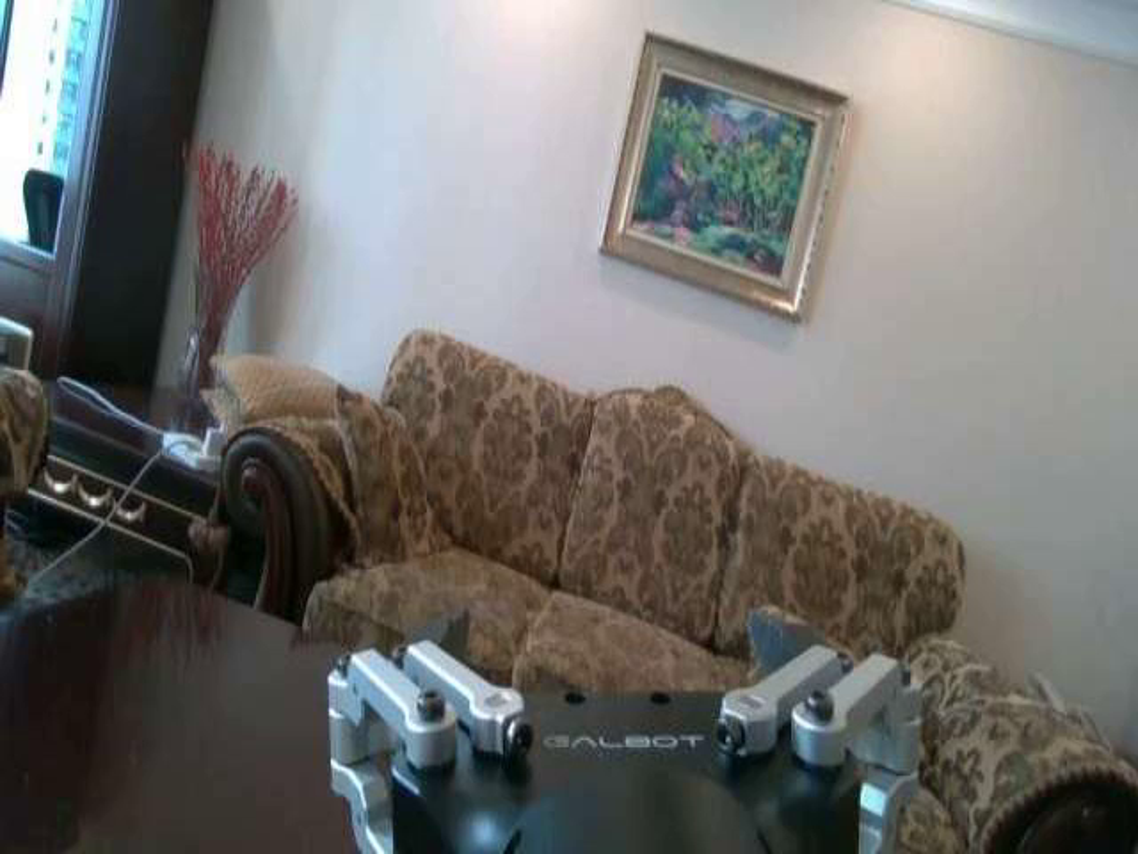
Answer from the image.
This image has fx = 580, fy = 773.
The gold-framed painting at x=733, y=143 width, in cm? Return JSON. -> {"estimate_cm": 79.9}
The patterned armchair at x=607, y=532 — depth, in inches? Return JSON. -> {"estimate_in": 77.8}
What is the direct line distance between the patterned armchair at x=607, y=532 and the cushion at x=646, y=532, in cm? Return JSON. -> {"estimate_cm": 13.3}
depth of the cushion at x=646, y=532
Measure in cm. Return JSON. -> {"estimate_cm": 196.6}
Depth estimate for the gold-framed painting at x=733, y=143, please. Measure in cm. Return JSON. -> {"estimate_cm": 222.3}
